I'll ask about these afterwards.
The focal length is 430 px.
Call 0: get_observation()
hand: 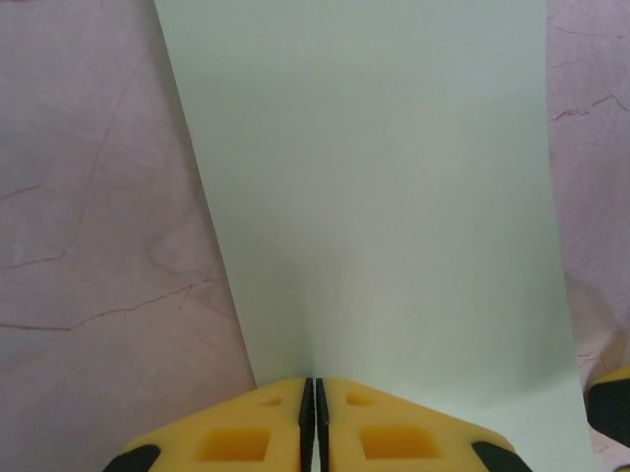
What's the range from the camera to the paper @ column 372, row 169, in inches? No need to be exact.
4
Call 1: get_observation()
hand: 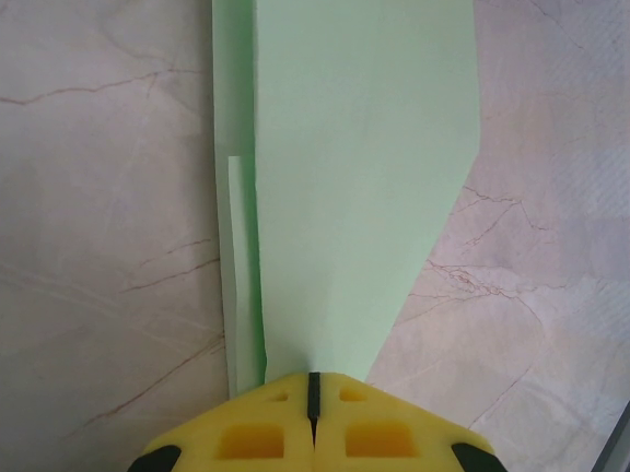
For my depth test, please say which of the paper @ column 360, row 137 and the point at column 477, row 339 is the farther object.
point at column 477, row 339
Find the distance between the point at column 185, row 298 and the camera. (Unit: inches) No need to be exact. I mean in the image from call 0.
3
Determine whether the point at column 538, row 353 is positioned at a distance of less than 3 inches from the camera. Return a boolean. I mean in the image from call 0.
false
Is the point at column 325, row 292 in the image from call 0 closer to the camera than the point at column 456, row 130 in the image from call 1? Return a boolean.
true
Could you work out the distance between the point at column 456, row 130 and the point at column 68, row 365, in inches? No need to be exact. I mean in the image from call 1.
5
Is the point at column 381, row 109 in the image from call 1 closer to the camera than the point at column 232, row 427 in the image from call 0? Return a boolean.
false
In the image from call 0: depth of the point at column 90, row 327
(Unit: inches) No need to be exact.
3
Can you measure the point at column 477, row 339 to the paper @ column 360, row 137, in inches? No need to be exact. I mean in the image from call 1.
3
